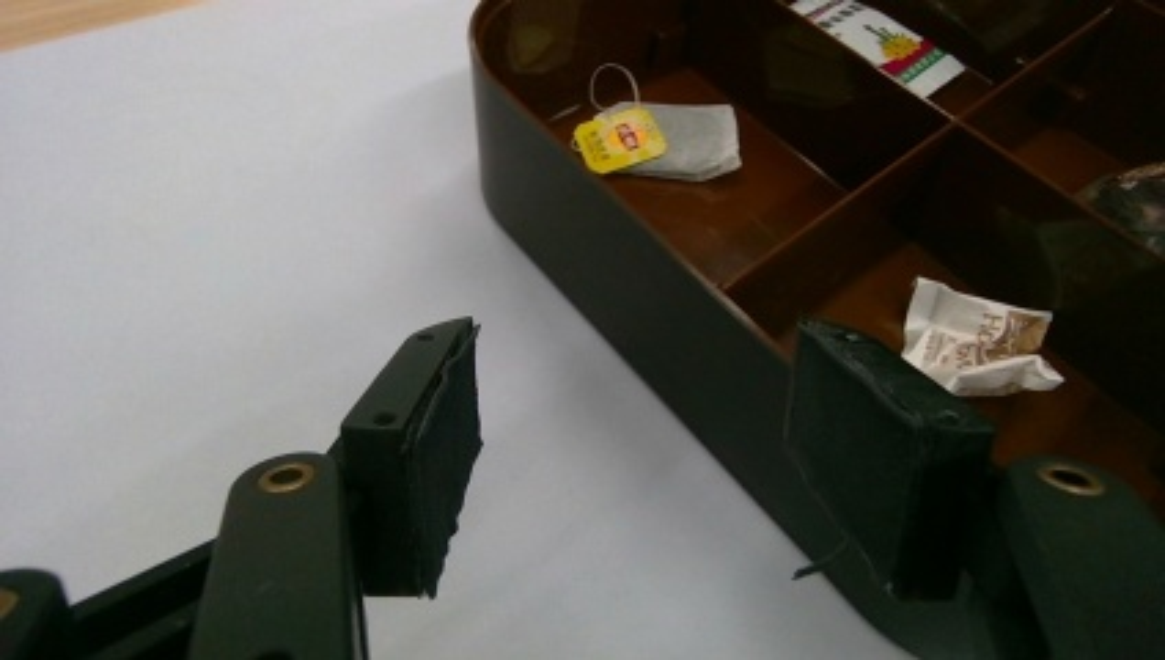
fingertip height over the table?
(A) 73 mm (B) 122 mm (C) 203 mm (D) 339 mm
(A) 73 mm
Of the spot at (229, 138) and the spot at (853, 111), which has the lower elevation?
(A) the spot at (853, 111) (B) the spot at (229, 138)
(B) the spot at (229, 138)
